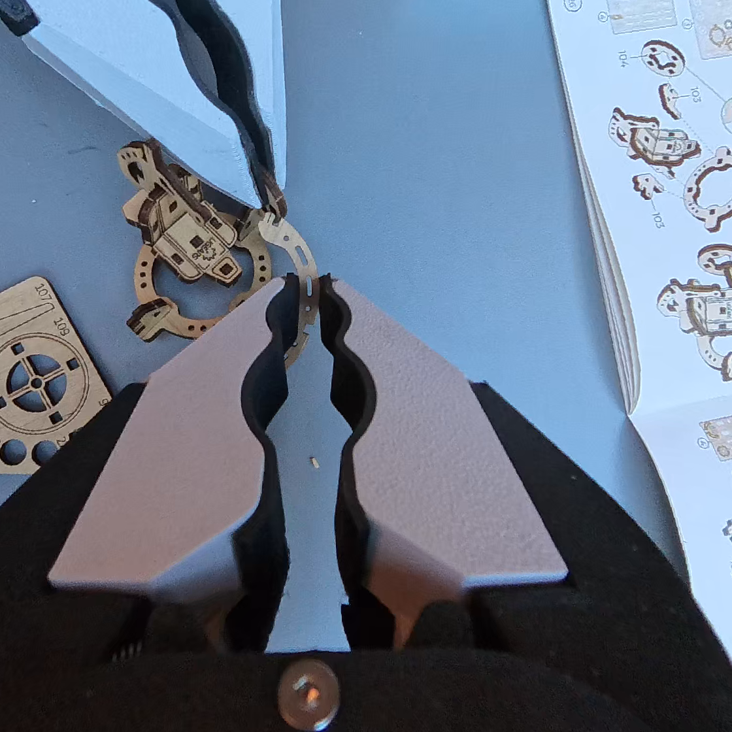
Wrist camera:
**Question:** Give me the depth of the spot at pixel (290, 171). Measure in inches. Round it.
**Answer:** Approx. 6 in.

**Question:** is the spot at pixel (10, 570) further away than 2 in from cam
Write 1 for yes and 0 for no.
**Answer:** 1

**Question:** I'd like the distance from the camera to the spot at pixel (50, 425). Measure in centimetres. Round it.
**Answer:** Approx. 15 cm.

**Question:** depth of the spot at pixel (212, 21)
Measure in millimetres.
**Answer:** Approx. 110 mm.

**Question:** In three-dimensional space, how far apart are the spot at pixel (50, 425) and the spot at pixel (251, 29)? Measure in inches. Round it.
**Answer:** Approx. 5 in.

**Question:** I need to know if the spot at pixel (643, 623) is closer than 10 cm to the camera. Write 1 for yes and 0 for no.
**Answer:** 1

